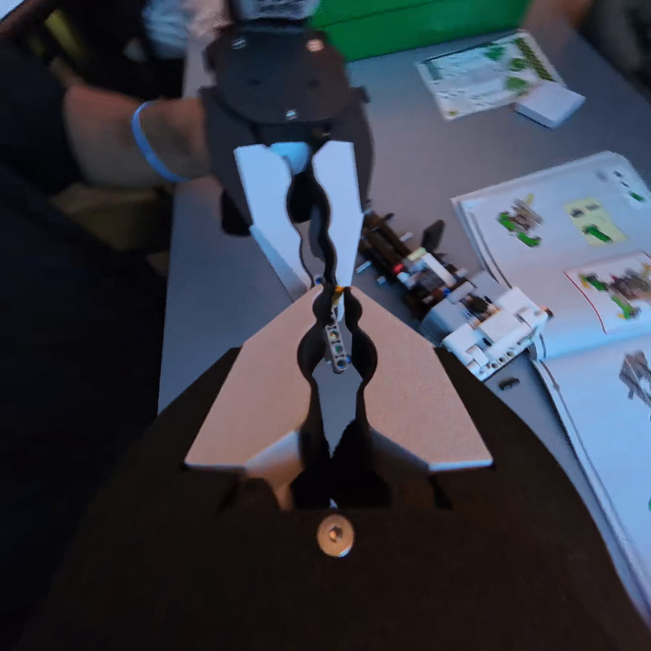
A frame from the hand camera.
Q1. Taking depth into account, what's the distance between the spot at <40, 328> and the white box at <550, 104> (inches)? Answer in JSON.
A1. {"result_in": 21.4}

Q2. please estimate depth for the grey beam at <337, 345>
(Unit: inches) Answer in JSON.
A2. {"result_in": 6.4}

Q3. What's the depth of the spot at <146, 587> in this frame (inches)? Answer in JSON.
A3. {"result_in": 1.8}

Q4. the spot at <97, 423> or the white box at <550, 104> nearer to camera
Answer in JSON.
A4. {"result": "spot at <97, 423>"}

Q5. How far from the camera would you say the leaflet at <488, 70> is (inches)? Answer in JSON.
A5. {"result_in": 15.1}

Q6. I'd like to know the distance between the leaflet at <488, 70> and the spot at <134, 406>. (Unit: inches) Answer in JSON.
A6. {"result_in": 22.4}

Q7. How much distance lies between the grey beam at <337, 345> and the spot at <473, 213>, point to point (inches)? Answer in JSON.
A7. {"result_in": 10.0}

